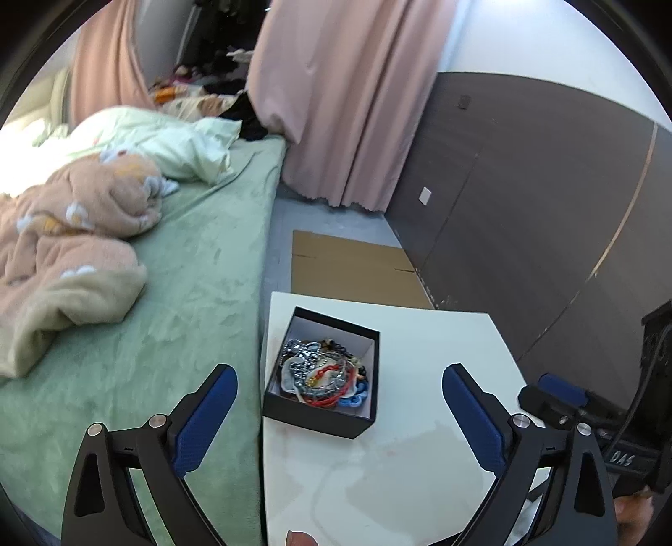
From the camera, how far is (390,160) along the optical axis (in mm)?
1494

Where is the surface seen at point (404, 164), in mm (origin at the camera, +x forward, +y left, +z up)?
(1600, -461, 887)

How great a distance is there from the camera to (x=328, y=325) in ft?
0.995

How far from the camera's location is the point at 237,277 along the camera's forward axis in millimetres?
390

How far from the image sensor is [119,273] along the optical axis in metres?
0.248

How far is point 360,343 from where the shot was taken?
31.7 cm

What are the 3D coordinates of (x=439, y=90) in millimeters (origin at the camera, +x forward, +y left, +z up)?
(1166, -638, 1275)

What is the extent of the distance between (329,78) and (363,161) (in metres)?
0.592

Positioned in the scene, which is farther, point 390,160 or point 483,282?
point 390,160

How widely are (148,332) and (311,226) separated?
1310 mm

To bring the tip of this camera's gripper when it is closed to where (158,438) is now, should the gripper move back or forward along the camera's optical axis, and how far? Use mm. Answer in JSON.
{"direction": "back", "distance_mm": 76}

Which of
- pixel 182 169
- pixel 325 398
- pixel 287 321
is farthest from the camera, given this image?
pixel 182 169

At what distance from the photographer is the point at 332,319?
0.978 ft

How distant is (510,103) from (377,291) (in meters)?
1.100

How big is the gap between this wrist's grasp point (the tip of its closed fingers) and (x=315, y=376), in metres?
0.150

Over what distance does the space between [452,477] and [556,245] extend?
0.756 metres

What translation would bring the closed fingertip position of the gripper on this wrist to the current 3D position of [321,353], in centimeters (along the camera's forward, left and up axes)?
(16.3, 1.9, -3.6)

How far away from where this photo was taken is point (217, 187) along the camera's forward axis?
1.940 ft

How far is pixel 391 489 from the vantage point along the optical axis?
0.697 ft

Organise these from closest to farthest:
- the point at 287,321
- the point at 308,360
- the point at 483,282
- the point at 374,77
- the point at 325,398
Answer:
the point at 325,398, the point at 308,360, the point at 287,321, the point at 483,282, the point at 374,77

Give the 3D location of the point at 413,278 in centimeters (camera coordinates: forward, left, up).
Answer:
(136.5, -41.1, 7.6)

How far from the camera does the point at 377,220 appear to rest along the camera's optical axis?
1.814 m

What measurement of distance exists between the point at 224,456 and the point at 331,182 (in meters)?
1.634

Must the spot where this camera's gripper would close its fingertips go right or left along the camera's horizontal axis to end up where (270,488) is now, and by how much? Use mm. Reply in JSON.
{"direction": "left", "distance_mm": 64}

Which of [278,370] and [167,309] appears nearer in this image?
[278,370]

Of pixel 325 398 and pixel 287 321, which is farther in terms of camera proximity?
pixel 287 321

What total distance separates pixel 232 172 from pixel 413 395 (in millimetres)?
730
